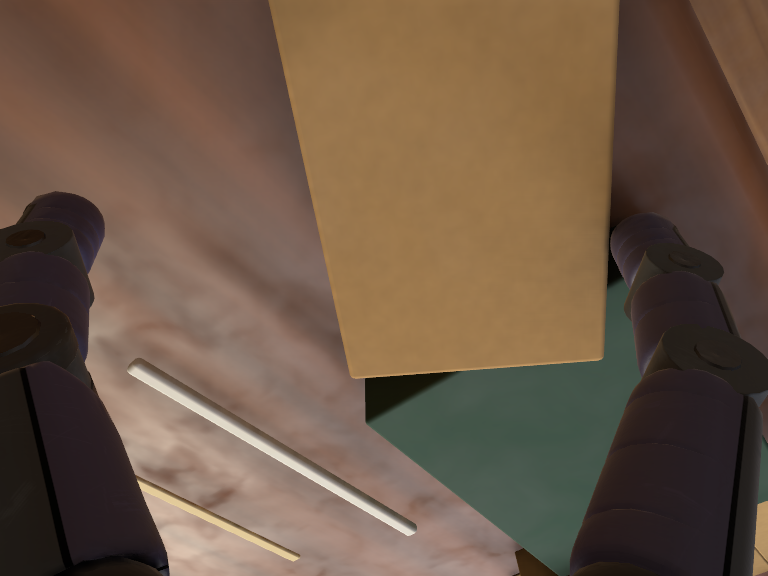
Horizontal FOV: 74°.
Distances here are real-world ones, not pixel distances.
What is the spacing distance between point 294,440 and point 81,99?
177 millimetres

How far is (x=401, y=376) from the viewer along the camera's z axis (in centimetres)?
21.9

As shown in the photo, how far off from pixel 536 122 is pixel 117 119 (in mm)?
131

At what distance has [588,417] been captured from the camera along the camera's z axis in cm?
21.7

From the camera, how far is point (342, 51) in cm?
12.4

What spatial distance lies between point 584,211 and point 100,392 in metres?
0.221

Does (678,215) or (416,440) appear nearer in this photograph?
(678,215)

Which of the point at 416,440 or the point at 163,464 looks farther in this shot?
the point at 163,464

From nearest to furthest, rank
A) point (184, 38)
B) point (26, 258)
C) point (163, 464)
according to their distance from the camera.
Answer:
1. point (26, 258)
2. point (184, 38)
3. point (163, 464)

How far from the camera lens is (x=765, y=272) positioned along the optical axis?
8.33 inches

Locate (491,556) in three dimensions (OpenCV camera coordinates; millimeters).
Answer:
(70, 176, 336)

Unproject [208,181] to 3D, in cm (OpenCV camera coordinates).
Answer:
(-6.2, -3.7, 18.0)

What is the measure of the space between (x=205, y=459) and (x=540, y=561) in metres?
0.211

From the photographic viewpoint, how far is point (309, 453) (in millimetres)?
268

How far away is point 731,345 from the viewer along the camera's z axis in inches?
3.53

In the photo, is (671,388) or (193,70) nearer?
(671,388)

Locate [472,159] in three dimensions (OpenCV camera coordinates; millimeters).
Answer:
(23, -33, 133)

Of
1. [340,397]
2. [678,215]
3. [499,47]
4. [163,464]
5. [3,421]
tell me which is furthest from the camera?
[163,464]

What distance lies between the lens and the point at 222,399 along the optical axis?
0.243 metres

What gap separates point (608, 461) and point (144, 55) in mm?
164

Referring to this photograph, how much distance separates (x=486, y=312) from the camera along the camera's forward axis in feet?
0.500

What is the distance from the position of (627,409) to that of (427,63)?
0.089m

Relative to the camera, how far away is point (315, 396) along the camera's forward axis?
244 millimetres
